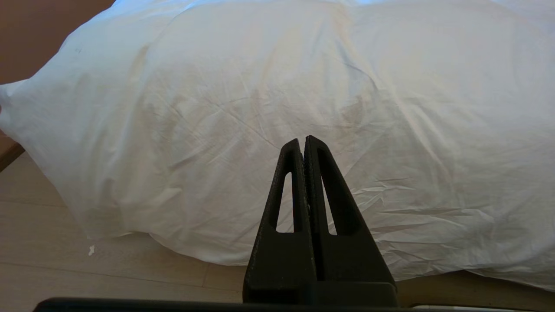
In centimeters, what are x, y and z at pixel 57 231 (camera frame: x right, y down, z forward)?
(-67.9, 22.0, 85.3)

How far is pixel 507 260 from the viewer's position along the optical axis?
44.7 cm

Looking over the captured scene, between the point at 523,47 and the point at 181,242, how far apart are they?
679 mm

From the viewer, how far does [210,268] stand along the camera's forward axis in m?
0.770

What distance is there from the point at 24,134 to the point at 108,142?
0.189 m

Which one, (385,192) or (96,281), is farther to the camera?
(96,281)

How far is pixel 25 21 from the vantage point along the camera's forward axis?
108.5 centimetres

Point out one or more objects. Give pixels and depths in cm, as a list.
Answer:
- pale wood floor (87, 277): 76.1 cm

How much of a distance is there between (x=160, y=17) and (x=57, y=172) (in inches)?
13.82

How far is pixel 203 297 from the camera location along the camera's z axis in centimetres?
73.0

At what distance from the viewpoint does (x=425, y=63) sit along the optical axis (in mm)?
416

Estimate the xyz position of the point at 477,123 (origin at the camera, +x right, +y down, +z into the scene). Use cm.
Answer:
(26.8, -4.9, 38.2)

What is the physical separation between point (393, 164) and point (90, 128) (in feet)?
1.594

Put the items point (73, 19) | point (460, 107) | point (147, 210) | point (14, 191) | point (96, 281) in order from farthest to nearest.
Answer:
point (73, 19) → point (14, 191) → point (96, 281) → point (147, 210) → point (460, 107)

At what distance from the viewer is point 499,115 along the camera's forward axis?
0.380 m

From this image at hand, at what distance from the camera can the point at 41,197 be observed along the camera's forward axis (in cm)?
93.7

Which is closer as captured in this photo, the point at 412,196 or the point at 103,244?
the point at 412,196

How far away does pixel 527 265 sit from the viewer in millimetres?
445
